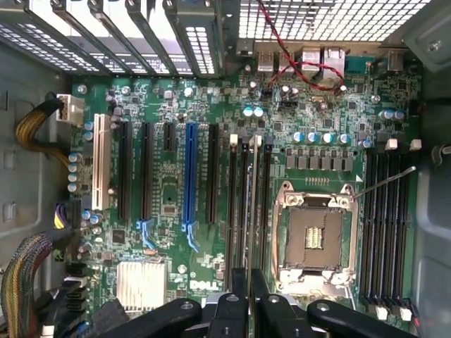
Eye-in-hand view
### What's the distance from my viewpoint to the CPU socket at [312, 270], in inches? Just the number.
10.1

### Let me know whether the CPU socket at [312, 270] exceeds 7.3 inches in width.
Nope.

